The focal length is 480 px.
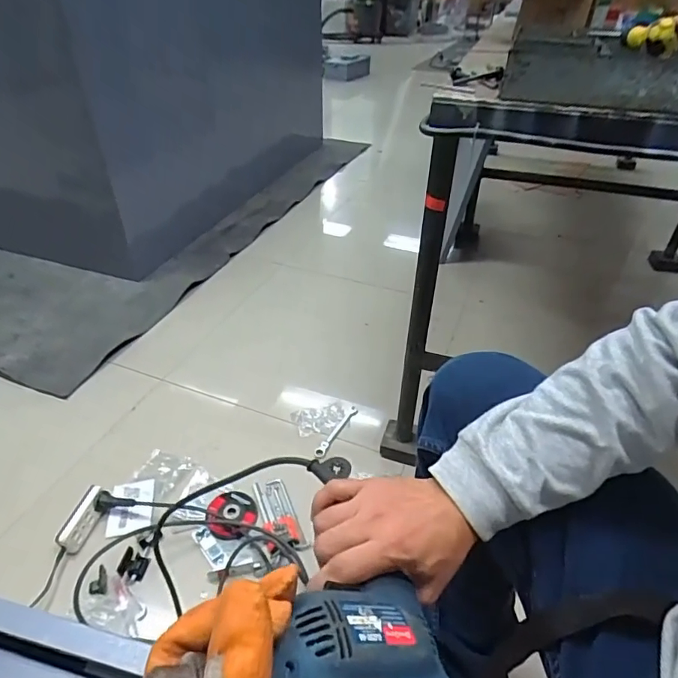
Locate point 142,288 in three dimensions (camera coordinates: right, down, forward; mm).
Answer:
(-584, -150, 1435)

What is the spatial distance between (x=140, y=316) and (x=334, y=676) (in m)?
1.285

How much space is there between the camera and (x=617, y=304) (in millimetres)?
1780

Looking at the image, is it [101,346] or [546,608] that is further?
[101,346]

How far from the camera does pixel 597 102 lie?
53.5 centimetres

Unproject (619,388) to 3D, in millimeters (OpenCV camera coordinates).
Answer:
(212, 38, 364)

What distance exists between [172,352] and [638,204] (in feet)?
5.953

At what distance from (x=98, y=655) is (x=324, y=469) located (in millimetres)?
366

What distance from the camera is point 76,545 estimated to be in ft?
2.637

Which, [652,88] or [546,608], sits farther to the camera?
[652,88]

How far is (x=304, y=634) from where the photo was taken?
25.6 centimetres

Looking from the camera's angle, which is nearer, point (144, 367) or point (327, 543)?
point (327, 543)

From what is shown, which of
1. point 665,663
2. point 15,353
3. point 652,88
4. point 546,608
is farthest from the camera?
point 15,353

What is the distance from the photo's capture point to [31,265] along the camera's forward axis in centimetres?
146.7

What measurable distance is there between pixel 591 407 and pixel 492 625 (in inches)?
13.55

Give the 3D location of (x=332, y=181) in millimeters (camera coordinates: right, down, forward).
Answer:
(-32, -797, 2439)

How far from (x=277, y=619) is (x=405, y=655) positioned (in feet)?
0.291

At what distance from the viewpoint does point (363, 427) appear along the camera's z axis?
1.226m

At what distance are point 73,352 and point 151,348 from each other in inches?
7.76

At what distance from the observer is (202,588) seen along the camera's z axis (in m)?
0.769

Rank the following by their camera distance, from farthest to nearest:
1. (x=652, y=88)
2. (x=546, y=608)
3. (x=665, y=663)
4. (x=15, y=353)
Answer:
(x=15, y=353)
(x=652, y=88)
(x=546, y=608)
(x=665, y=663)

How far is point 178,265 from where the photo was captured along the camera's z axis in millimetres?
1486

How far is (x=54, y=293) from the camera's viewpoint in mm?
1349
